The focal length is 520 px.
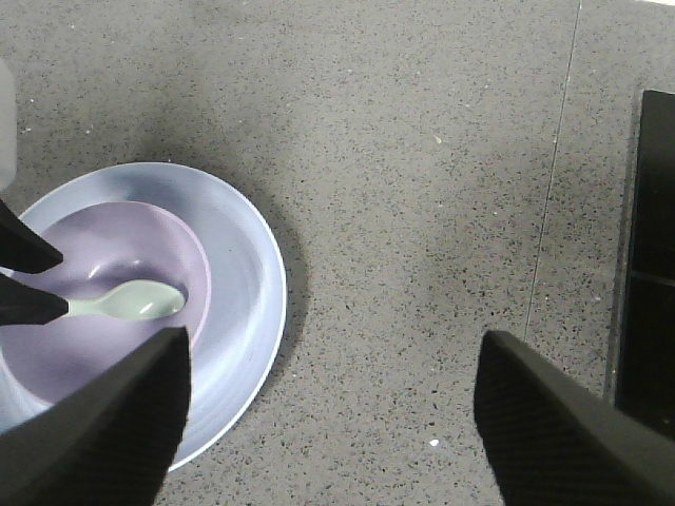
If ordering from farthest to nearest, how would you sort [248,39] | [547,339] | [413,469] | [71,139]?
[248,39] > [71,139] > [547,339] > [413,469]

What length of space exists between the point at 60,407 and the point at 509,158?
39.6 centimetres

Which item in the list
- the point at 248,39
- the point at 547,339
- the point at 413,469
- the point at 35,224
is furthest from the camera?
the point at 248,39

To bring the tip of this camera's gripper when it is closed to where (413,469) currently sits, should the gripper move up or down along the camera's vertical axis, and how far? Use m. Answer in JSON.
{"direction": "down", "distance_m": 0.116}

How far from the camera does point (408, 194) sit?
0.413 meters

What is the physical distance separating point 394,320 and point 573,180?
7.16 inches

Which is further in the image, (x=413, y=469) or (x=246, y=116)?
(x=246, y=116)

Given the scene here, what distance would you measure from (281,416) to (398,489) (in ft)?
0.283

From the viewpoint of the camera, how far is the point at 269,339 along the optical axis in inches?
13.66

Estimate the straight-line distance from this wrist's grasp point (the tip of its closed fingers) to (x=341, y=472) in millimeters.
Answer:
241

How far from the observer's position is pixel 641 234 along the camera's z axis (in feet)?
1.264

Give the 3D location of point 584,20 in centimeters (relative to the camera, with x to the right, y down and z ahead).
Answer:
(22.5, -19.8, 48.1)

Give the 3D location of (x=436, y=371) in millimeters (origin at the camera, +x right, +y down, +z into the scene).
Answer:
(66, 91, 354)

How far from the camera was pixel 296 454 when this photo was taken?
1.104ft

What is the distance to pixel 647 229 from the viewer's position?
0.387 m

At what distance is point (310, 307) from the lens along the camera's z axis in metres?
0.377

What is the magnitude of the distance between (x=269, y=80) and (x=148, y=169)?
0.139m

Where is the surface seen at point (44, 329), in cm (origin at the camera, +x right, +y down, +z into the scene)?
(-19.3, 6.1, 34.5)

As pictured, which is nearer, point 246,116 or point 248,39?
point 246,116

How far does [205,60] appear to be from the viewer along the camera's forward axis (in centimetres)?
48.4

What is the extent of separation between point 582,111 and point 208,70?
1.077 ft

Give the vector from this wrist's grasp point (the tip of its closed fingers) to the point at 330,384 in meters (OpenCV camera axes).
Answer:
(-0.005, 0.070, 0.234)

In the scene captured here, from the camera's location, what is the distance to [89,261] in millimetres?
377

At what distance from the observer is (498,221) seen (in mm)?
399

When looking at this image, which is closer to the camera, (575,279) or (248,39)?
(575,279)

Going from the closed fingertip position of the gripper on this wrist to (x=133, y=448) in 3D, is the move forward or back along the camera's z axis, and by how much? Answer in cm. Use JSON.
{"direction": "back", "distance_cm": 3.3}

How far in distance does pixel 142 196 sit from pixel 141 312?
98 mm
